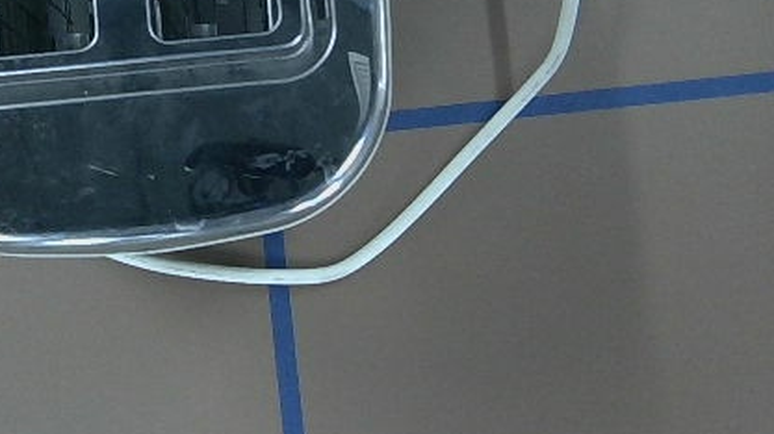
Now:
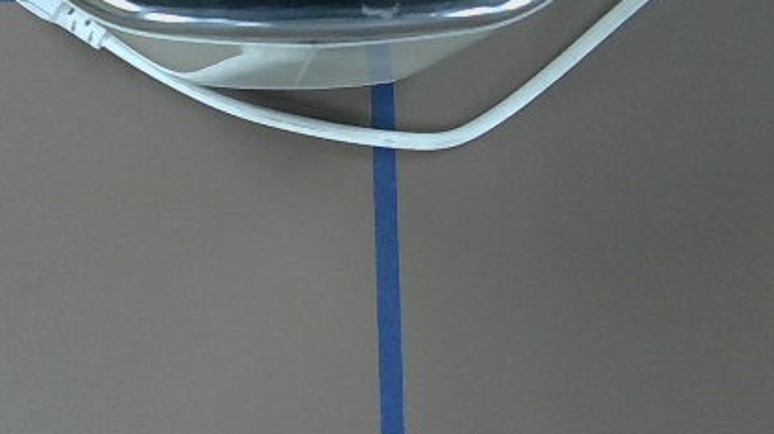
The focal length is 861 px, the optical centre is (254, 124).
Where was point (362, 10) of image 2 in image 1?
[176, 226]
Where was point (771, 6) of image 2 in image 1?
[607, 130]
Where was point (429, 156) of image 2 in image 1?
[319, 288]
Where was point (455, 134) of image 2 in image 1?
[339, 267]
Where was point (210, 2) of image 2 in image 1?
[51, 230]
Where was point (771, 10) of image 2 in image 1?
[607, 134]
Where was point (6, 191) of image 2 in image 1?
out of view
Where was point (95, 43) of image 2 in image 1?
hidden
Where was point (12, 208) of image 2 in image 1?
out of view
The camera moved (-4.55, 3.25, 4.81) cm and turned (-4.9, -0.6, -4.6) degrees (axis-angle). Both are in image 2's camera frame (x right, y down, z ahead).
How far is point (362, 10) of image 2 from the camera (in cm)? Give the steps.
Same point in image 1: (176, 226)
Lens distortion: small
Without the rotation = (176, 226) rotated by (4.9, 0.6, 4.6) degrees = (181, 146)
Parallax in x = 181 - 362 = -181 px
Pixels from centre = 181 - 254 = -73 px
Depth = (focal length * move right - pixels from centre * move ahead) / parallax = (861 * (-4.55) - (-73) * 4.81) / (-181) = (-3917.55 - (-351.13)) / (-181) = -3566.42 / (-181) = 19.7 cm
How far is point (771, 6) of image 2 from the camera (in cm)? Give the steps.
Same point in image 1: (607, 130)
Lens distortion: small
Without the rotation = (607, 130) rotated by (4.9, 0.6, 4.6) degrees = (620, 85)
Parallax in x = 620 - 771 = -151 px
Pixels from centre = 620 - 254 = 366 px
Depth = (focal length * move right - pixels from centre * move ahead) / parallax = (861 * (-4.55) - 366 * 4.81) / (-151) = (-3917.55 - 1760.46) / (-151) = -5678.01 / (-151) = 37.6 cm
